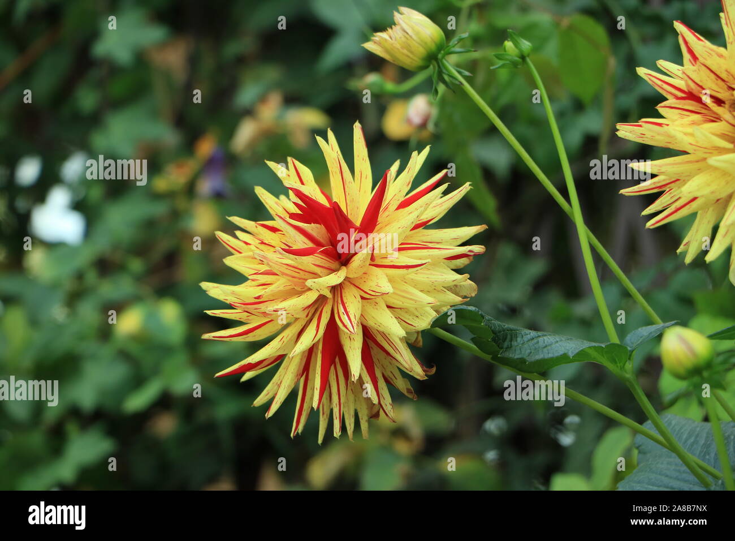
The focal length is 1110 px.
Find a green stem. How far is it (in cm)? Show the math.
Pixel: (574, 396)
Edges: (433, 328), (720, 474)
Apparent size = √((720 - 433)² + (474 - 328)²) = 322 px
True size ≈ 14.4 cm
Distance = focal length × true size / apparent size = 1110 × 14.4 / 322 = 49.6 cm
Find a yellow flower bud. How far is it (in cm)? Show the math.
Pixel: (409, 41)
Edges: (362, 44), (445, 38)
Apparent size = √((445 - 362)² + (44 - 38)²) = 83 px
True size ≈ 4.2 cm
Distance = focal length × true size / apparent size = 1110 × 4.2 / 83 = 56.2 cm
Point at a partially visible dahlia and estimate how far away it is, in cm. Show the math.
Pixel: (342, 284)
Edges: (267, 416), (426, 147)
Apparent size = √((426 - 267)² + (416 - 147)²) = 312 px
True size ≈ 14.6 cm
Distance = focal length × true size / apparent size = 1110 × 14.6 / 312 = 51.9 cm
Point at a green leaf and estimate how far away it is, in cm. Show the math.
Pixel: (531, 343)
Edges: (433, 322), (624, 364)
Apparent size = √((624 - 433)² + (364 - 322)²) = 196 px
True size ≈ 8.7 cm
Distance = focal length × true size / apparent size = 1110 × 8.7 / 196 = 49.3 cm
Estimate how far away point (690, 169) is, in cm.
49.5
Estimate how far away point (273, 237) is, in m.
0.54
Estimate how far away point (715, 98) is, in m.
0.50
